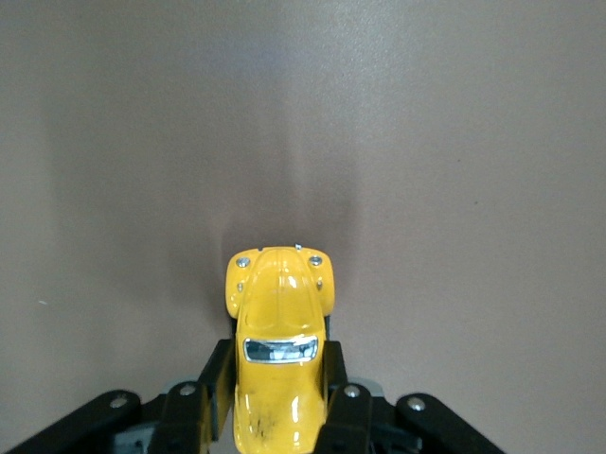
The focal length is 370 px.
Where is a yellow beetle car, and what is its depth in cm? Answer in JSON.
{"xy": [278, 288], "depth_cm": 14.5}
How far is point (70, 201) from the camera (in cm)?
16.6
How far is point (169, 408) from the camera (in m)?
0.109
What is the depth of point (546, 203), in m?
0.178
